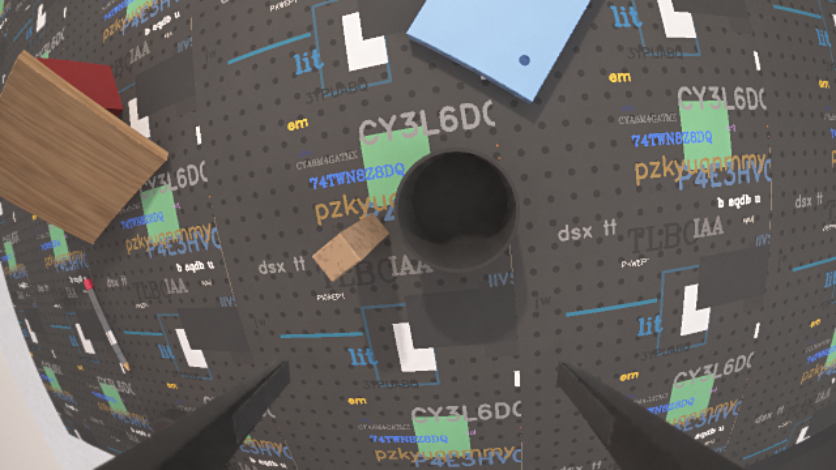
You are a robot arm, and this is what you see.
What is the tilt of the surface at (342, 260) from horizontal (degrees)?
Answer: ~0 deg.
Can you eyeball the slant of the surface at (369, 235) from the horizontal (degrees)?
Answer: ~90 deg.
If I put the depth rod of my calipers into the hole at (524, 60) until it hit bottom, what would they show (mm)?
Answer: ~5 millimeters.
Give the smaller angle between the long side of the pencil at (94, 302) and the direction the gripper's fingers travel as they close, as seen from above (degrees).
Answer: ~69 deg.
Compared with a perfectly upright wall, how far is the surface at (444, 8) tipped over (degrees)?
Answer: ~90 deg.
